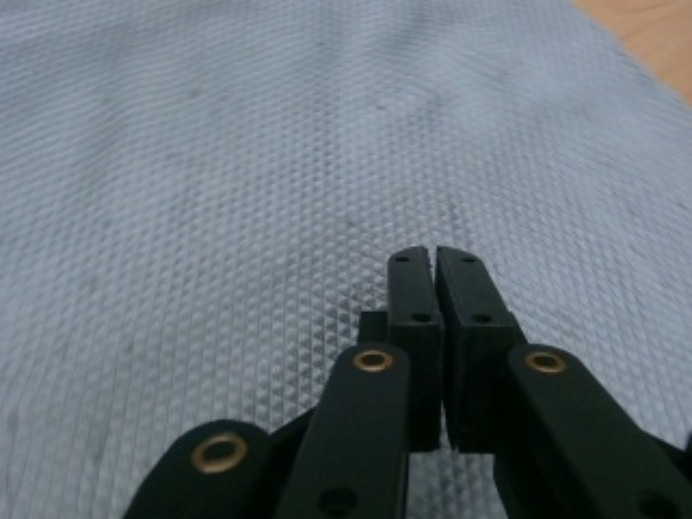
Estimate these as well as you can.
What's the depth to the woven cloth at 195,195? Roughly is fine. Tell me briefly.
0.16 m or so.
Could you tell me how far apart the woven cloth at 195,195 and pixel 152,303 really are? Roughly is fine. Tell me briefly.
I get 0.04 m.
Between pixel 457,178 and pixel 152,303, which is nearer the lens? Tell me briefly.
Pixel 152,303 sits closer.
depth from camera for pixel 174,351
Roughly is fine. Tell me briefly.
Maybe 0.14 m.
Give me the depth of pixel 113,429. Roughly is fine. Tell me briefly.
That's 0.13 m.
How far away from the viewer does pixel 563,327 sit? Roughly is fine. Tell me briefly.
Depth: 0.14 m.
how about pixel 204,202, is it farther than 0.3 m from the camera
No
